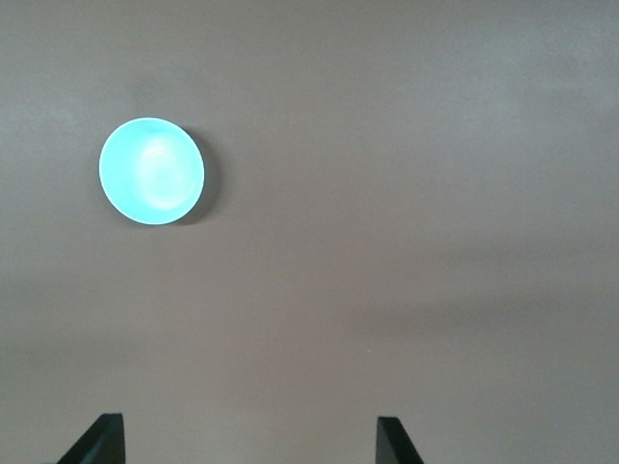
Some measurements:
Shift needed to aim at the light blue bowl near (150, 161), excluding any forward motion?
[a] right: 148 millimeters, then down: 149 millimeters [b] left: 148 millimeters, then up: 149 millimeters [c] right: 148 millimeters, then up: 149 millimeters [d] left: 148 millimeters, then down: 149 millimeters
[b]
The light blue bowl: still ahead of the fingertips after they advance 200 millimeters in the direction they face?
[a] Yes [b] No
[a]
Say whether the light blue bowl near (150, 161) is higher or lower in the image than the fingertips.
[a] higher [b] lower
[a]
